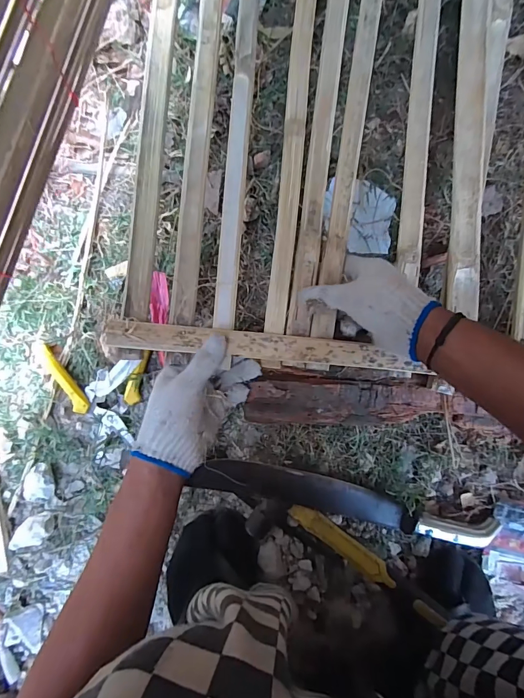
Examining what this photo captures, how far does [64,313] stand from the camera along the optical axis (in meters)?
0.483

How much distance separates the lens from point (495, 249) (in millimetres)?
509

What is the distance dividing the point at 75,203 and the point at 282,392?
1.146ft

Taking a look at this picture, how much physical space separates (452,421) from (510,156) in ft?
1.160

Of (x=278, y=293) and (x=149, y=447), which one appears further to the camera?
(x=278, y=293)

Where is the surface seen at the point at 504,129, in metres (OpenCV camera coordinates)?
(0.313, -0.284, 0.494)

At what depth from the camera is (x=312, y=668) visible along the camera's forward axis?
1.579 ft

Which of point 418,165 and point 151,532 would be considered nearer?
point 151,532

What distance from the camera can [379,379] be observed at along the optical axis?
45.7cm

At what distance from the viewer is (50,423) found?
0.469 meters

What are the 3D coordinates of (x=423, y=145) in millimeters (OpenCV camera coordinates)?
(189, -238, 448)

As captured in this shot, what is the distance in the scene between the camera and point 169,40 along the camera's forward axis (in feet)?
1.380

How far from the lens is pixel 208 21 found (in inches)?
16.71

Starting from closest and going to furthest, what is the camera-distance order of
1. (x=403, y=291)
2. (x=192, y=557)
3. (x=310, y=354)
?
(x=403, y=291)
(x=310, y=354)
(x=192, y=557)

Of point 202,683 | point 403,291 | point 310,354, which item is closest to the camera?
point 202,683

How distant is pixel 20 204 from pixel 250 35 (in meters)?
0.308

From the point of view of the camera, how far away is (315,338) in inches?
16.47

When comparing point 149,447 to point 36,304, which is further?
point 36,304

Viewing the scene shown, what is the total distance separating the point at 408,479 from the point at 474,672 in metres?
0.205

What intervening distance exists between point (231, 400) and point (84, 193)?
0.319 m

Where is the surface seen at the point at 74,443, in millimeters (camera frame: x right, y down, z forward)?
(-226, 114, 472)

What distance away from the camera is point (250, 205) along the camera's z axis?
48.5 cm
